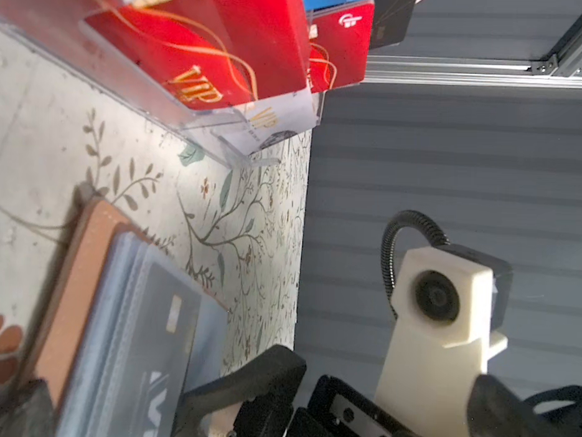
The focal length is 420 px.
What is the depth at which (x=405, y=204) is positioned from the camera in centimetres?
79.3

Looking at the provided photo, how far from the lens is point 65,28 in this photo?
8.2 cm

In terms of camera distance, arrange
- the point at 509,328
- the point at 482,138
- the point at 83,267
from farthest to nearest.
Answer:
the point at 482,138, the point at 509,328, the point at 83,267

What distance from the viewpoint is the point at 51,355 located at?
99 mm

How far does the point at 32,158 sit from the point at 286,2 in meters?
0.067

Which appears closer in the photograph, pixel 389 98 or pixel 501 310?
pixel 501 310

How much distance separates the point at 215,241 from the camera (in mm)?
241

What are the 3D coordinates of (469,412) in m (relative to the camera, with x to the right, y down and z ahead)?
(0.039, 0.039, 0.103)

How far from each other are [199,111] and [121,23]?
63 millimetres

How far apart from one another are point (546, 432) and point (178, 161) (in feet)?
0.468

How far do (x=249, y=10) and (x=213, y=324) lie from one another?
0.481 feet

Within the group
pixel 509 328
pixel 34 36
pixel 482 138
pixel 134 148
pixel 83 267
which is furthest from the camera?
pixel 482 138

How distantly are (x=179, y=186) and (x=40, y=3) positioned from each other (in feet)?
0.363

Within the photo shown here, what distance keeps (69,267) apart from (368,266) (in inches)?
27.94

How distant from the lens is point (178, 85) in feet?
0.399

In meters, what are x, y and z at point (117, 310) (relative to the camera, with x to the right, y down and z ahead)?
(-0.048, 0.023, 0.116)

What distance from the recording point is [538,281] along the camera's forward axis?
0.755 metres

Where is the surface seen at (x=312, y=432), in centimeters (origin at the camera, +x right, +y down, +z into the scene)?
(0.9, 9.5, 21.8)

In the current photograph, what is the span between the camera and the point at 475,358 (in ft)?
0.612

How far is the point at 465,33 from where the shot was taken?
731 millimetres

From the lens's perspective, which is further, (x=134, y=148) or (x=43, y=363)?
(x=134, y=148)

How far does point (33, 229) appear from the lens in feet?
0.312
